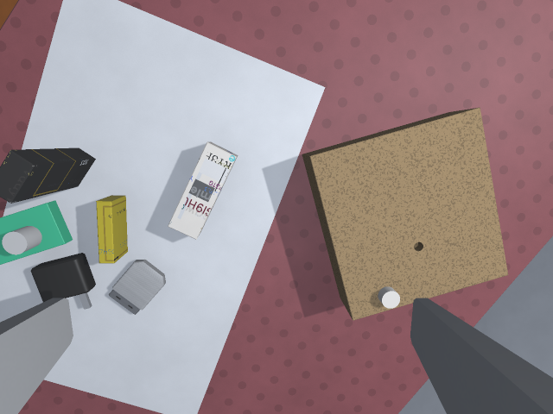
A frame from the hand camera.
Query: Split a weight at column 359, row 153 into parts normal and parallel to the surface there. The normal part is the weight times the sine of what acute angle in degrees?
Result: 90
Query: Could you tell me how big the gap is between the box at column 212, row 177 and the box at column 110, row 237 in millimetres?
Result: 45
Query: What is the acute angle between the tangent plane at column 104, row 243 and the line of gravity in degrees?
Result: 90
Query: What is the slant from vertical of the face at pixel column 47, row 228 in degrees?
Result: 90
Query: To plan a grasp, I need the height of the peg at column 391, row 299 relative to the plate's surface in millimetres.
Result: 10
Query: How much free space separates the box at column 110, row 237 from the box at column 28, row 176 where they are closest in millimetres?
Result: 29
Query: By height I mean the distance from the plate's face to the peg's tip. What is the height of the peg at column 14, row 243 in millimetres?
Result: 22
